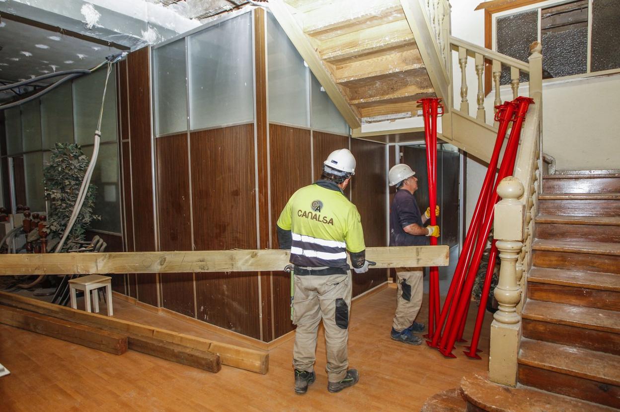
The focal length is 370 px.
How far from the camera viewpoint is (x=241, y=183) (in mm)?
3188

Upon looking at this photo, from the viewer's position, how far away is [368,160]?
4516 mm

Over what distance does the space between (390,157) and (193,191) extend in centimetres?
259

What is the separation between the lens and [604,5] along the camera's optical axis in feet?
13.2

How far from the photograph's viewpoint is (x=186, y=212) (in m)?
3.70

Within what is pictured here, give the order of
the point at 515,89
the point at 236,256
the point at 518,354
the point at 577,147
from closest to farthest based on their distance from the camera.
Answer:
the point at 518,354
the point at 236,256
the point at 515,89
the point at 577,147

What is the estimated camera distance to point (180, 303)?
3920 millimetres

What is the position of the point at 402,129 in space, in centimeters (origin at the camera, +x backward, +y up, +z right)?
(-371, 76, 92)

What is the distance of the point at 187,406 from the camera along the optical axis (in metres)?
2.35

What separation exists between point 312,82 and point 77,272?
99.9 inches

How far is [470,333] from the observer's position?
132 inches

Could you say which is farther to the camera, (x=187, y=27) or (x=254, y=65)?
(x=187, y=27)

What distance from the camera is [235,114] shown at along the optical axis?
10.6 feet

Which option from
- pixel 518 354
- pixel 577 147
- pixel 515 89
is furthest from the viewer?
pixel 577 147

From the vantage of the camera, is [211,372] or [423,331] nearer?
[211,372]

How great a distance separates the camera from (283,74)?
3281mm

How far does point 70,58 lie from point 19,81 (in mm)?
1950

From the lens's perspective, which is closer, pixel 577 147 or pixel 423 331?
pixel 423 331

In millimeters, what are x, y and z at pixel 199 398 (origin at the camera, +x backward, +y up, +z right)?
(-2434, -1261, -722)

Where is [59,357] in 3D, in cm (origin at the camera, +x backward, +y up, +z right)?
(-301, -123, -203)

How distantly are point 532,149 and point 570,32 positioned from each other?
3.06 m

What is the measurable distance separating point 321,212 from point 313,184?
23cm

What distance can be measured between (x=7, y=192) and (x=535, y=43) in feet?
28.4
